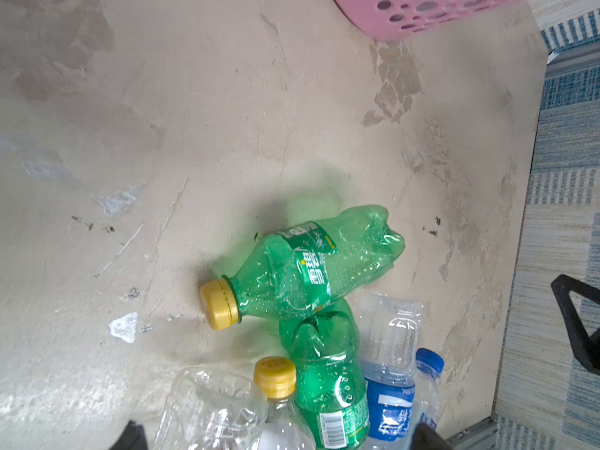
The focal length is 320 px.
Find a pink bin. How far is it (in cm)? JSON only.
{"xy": [393, 8], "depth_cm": 25.3}
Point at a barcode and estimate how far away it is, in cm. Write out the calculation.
Pixel: (333, 420)
Opposite edges: (331, 413), (335, 448)
Span in the image = √((335 − 331)² + (448 − 413)²) = 35 px
Actual span ≈ 2.8 cm
Distance from the camera = focal length × actual span / span in the image = 320 × 2.8 / 35 = 25.6 cm
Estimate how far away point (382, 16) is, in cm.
26.7
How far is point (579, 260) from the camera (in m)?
0.619
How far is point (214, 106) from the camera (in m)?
0.214
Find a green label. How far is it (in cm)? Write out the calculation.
Pixel: (307, 238)
Opposite edges: (298, 225), (330, 289)
Span in the image = √((330 − 298)² + (289 − 225)²) = 72 px
Actual span ≈ 4.7 cm
Distance from the camera = focal length × actual span / span in the image = 320 × 4.7 / 72 = 20.9 cm
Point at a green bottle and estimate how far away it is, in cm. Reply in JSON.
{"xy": [320, 339], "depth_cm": 22.9}
